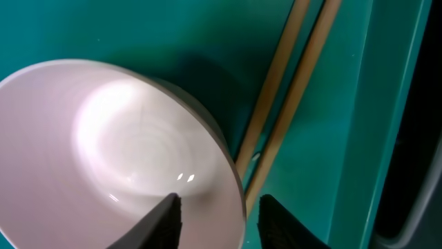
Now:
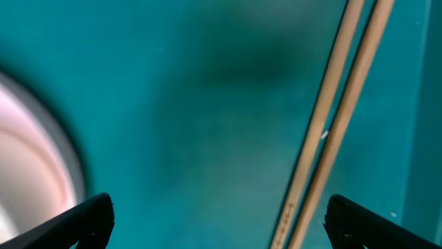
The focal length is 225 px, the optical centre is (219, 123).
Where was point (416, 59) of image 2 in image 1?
[357, 90]
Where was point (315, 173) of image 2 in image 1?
[247, 195]
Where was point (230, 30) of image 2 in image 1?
[165, 31]
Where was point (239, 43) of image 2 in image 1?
[174, 47]
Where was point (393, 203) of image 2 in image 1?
[323, 233]
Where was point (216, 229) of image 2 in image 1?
hidden
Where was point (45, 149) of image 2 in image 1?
out of view
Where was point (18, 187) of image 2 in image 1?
out of view
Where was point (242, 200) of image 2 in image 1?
hidden
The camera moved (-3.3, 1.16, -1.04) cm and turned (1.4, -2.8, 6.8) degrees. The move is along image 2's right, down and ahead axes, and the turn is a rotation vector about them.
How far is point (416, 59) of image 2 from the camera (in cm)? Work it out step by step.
Same point in image 1: (357, 90)
Lens distortion: small
Corrected for the turn = (357, 90) rotated by (-1.4, 2.8, -6.8) degrees = (367, 77)
Disparity in x = 367 - 416 = -49 px
Pixels from centre = 367 - 219 = 148 px
Depth = (focal length * move right - pixels from centre * move ahead) / disparity = (225 * (-3.3) - 148 * (-1.04)) / (-49) = (-742.5 - (-153.92)) / (-49) = -588.58 / (-49) = 12.0 cm
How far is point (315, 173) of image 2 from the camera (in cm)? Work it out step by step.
Same point in image 1: (247, 195)
Lens distortion: small
Corrected for the turn = (247, 195) rotated by (-1.4, 2.8, -6.8) degrees = (267, 197)
Disparity in x = 267 - 315 = -48 px
Pixels from centre = 267 - 219 = 48 px
Depth = (focal length * move right - pixels from centre * move ahead) / disparity = (225 * (-3.3) - 48 * (-1.04)) / (-48) = (-742.5 - (-49.92)) / (-48) = -692.58 / (-48) = 14.4 cm
